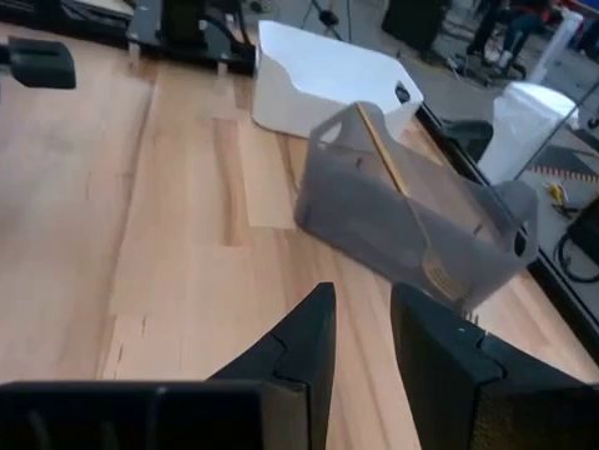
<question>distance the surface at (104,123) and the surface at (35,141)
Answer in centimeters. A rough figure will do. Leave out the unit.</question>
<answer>6</answer>
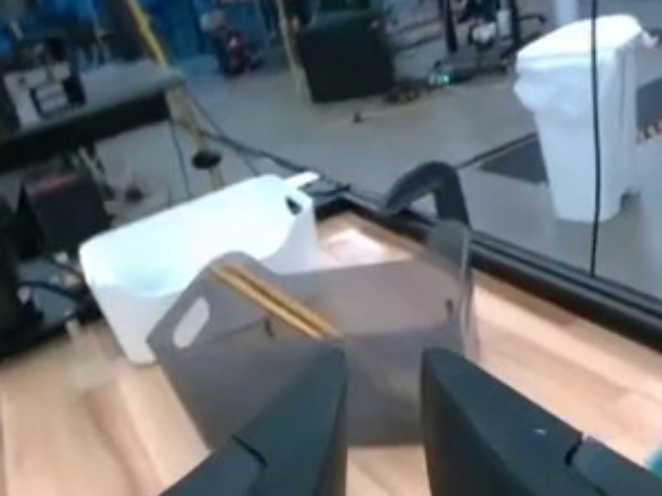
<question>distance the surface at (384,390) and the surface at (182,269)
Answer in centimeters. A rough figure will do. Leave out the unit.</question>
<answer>34</answer>
